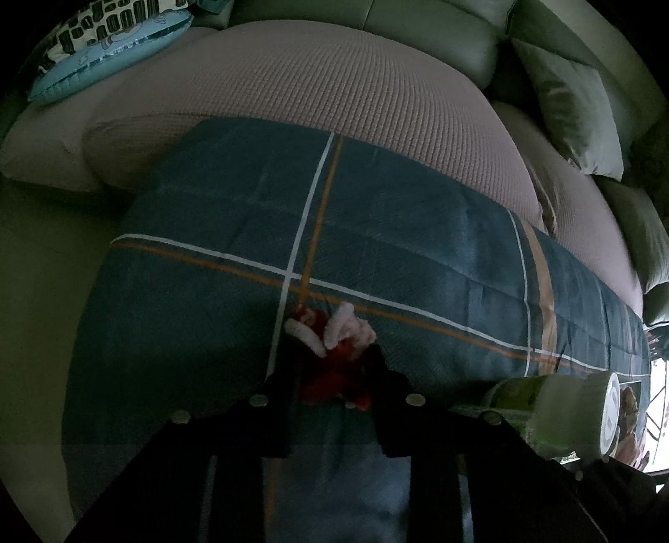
The point at [320, 123]: how much farther than the point at [234, 401]? Report lengths in centimeters.
10.5 centimetres
Which is the closer of the two, the point at [310, 253] or the point at [435, 247]?
the point at [310, 253]
Compute the depth of the point at [388, 473] in camera coordinates. Report lengths in centimeters.
11.3 centimetres
Find the depth of the point at [149, 129]. Report lengths in centimeters.
21.1 centimetres
How far into the scene is the point at [120, 240], counting from the camera? Report lengths in centimeters.
12.4 centimetres
The point at [120, 240] and the point at [310, 253]: distance? Report lengths in centimeters.
12.9 centimetres
how far the point at [320, 123] from the point at [234, 401]
Report lengths in centimeters.
24.0 centimetres
Let me check the distance from the point at [435, 247] to the point at [149, 129]. Report lengths in centimeters.
34.6 centimetres
